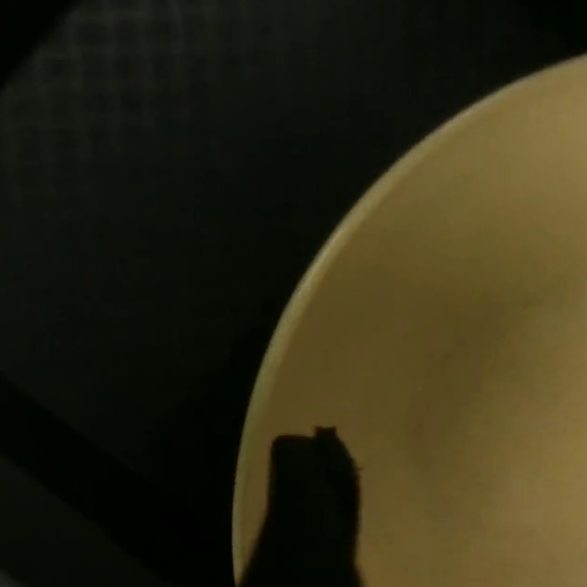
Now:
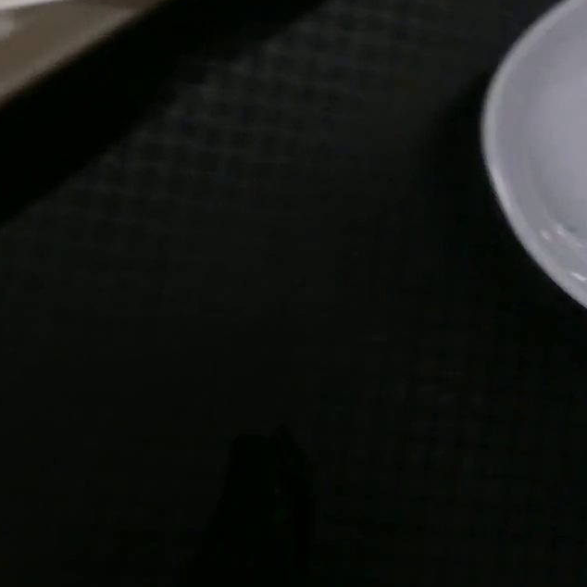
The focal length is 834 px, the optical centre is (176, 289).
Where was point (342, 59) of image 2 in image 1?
out of view
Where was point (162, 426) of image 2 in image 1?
[186, 308]
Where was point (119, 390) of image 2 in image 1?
[123, 280]
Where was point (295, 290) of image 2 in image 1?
[309, 92]
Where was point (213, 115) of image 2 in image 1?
out of view
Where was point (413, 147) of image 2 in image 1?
out of view
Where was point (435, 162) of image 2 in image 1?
out of view
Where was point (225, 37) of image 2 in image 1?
out of view
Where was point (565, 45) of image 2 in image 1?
out of view
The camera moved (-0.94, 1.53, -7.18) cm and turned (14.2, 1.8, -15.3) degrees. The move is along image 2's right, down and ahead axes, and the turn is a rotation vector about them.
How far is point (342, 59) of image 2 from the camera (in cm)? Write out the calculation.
Match in image 1: out of view, so can't triangulate
Depth by eye ~ 35.5 cm
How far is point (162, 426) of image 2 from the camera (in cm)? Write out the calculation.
Match in image 1: (186, 308)
Lens distortion: small
Corrected for the turn = (186, 308) rotated by (-14.2, -1.8, 15.3) degrees = (126, 516)
Parallax in y = 516 - 426 = 90 px
Pixels from centre = 516 - 289 = 227 px
Depth = (focal length * move down - pixels from centre * move ahead) / parallax = (834 * 1.53 - 227 * (-7.18)) / 90 = (1276.02 - (-1629.86)) / 90 = 2905.88 / 90 = 32.3 cm
